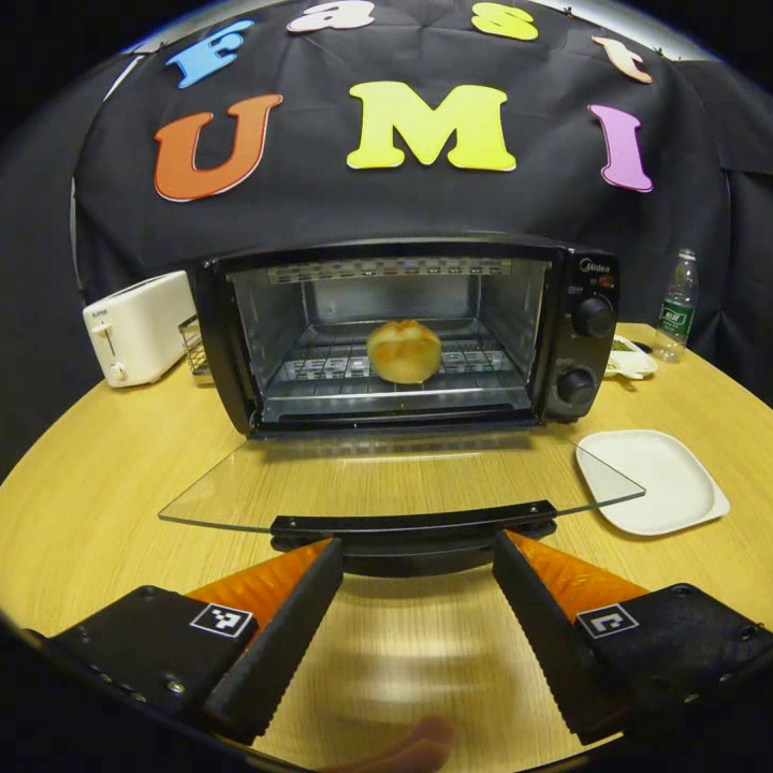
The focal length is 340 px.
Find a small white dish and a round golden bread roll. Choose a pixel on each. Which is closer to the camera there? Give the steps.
Small white dish: at (683, 500), depth ≈ 20.8 cm
Round golden bread roll: at (402, 345), depth ≈ 28.0 cm
Depths: 20.8 < 28.0
Closer to the camera: small white dish
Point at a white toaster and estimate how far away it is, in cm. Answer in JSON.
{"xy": [140, 363], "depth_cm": 36.7}
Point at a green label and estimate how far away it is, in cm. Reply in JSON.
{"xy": [673, 320], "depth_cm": 40.4}
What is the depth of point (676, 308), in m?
0.393
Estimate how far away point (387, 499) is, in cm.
24.2
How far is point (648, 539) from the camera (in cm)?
18.7
